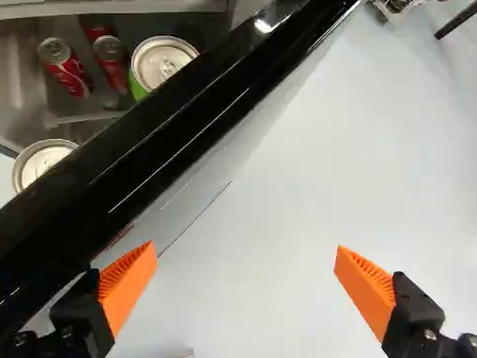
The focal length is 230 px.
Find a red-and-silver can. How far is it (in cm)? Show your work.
Pixel: (57, 55)
Edges: (55, 77), (77, 57)
Apparent size = sqrt((77 - 55)**2 + (77 - 57)**2) = 30 px
Real size ~ 5.3 cm
Distance = focal length * real size / apparent size = 230 * 5.3 / 30 = 40.6 cm
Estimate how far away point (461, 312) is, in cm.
114.3
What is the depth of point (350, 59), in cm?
120.8
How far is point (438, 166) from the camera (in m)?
1.248
